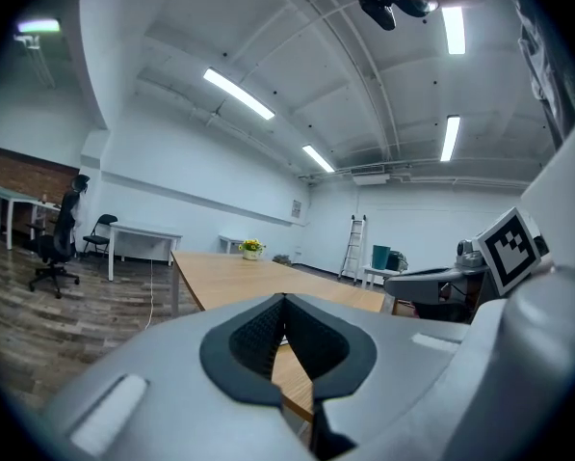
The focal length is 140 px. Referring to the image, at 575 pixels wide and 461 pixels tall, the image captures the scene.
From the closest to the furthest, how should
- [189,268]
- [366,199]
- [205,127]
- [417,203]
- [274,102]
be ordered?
[189,268] < [274,102] < [205,127] < [417,203] < [366,199]

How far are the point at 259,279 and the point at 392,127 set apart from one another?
12.047 feet

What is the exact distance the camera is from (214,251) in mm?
3047

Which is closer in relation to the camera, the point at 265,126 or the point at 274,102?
the point at 274,102

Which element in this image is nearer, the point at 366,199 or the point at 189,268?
the point at 189,268

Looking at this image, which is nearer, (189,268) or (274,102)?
(189,268)

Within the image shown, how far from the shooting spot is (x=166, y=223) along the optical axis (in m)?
2.263

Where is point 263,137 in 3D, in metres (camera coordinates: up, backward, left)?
(2.208, -3.034, 0.564)

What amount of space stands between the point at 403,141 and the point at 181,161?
477.1cm

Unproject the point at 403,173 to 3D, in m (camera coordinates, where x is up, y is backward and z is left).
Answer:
(1.386, -2.913, -2.887)

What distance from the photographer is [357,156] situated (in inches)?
138.83

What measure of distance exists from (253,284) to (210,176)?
285.6cm

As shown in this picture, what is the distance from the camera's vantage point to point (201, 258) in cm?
86.9

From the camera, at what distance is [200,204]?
273.1 cm

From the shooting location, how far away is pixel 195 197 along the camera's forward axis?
2605 mm

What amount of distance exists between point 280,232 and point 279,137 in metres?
2.689

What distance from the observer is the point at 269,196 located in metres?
3.930

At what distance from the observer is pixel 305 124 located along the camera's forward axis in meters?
2.688

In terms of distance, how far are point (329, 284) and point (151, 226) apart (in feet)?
9.025

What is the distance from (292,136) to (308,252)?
3.533m

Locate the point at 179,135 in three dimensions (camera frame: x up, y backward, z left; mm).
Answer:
(1809, -2055, 2072)

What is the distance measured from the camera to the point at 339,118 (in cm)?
236.2

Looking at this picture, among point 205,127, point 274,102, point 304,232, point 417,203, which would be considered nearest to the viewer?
point 274,102
